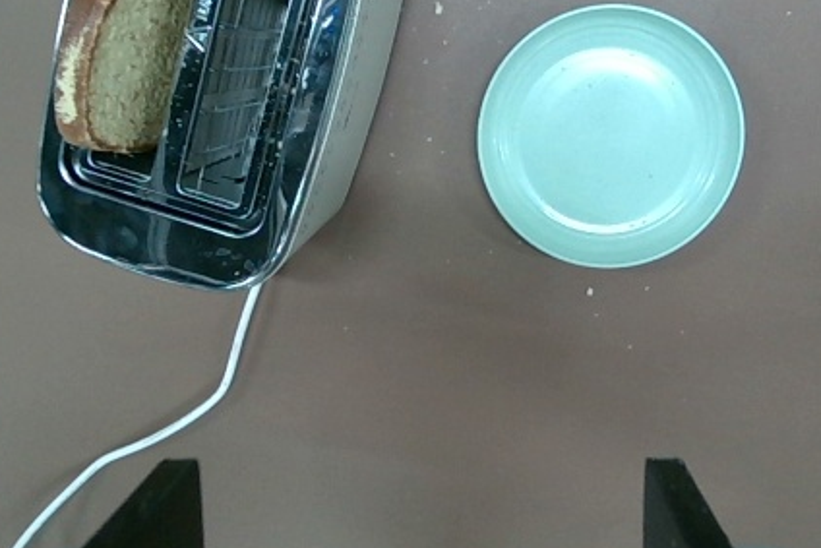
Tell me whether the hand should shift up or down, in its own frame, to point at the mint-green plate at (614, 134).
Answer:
up
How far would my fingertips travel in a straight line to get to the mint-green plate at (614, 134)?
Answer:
17.5 in
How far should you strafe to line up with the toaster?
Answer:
left: 5.2 in
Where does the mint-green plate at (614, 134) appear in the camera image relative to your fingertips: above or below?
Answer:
above
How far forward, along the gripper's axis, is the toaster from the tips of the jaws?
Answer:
10.1 in
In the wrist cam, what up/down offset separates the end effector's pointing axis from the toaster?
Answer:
up: 4.7 in
